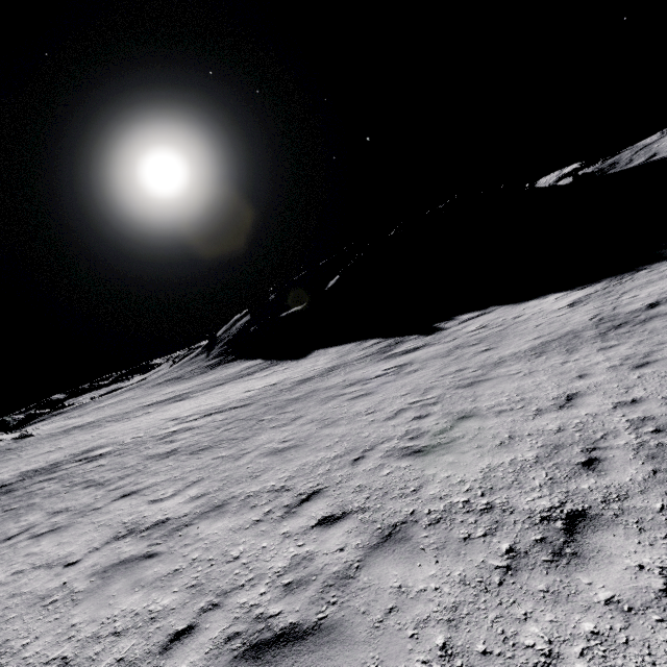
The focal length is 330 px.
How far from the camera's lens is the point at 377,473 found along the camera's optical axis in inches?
252

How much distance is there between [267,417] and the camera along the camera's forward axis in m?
13.6

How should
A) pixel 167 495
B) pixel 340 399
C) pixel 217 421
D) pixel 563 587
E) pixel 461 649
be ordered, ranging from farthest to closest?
pixel 217 421 → pixel 340 399 → pixel 167 495 → pixel 563 587 → pixel 461 649

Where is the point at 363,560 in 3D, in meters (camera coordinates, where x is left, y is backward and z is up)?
(-0.38, -4.29, -2.91)

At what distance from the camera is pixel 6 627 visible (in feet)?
16.6

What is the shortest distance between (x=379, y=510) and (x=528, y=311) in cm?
1634

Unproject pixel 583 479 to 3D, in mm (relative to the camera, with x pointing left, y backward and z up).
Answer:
(-3409, -4555, -2000)

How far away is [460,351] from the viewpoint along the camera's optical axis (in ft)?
48.2

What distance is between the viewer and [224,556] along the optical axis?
5.24m

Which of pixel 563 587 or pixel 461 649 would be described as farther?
pixel 563 587

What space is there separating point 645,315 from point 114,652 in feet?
51.0

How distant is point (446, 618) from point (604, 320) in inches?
503

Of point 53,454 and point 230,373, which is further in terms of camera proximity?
point 230,373

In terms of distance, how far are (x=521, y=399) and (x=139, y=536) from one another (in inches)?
347

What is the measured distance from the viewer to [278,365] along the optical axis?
32406 mm

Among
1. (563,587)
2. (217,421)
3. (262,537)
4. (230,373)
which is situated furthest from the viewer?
(230,373)

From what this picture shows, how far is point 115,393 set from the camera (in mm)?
72438

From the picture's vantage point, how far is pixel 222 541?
5.67 meters

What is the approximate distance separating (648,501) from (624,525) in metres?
0.54

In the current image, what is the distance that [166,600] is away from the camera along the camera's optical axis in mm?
4617

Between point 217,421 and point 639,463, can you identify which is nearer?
point 639,463

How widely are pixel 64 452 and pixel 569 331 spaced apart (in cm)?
2586

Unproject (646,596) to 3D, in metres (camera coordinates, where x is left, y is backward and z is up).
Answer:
(-2.73, -2.90, -2.29)
